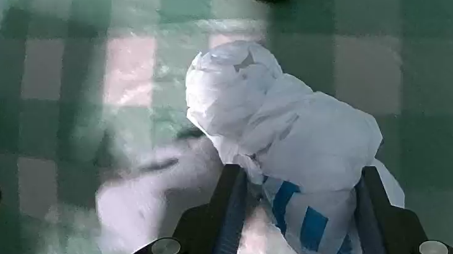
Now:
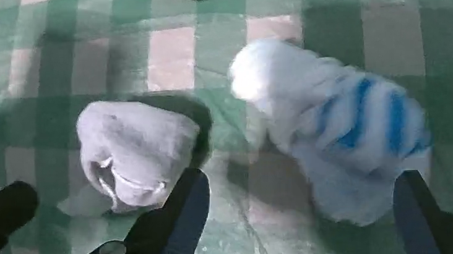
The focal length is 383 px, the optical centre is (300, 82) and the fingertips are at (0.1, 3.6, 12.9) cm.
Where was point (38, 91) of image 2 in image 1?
[59, 93]
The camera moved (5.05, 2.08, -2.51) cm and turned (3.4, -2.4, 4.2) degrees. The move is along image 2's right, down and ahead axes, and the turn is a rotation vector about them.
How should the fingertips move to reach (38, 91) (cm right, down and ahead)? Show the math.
In image 1: (59, 93)
Lens distortion: too large to triangulate
Estimated depth ≈ 21.4 cm
Right of the camera ≈ -17.6 cm
Down from the camera ≈ 0.6 cm
From the fingertips = (right, down, depth) − fingertips = (-17.6, 0.6, 21.4) − (0.1, 3.6, 12.9) = (-17.7, -3.0, 8.5) cm
Would the fingertips close on that exact spot? no
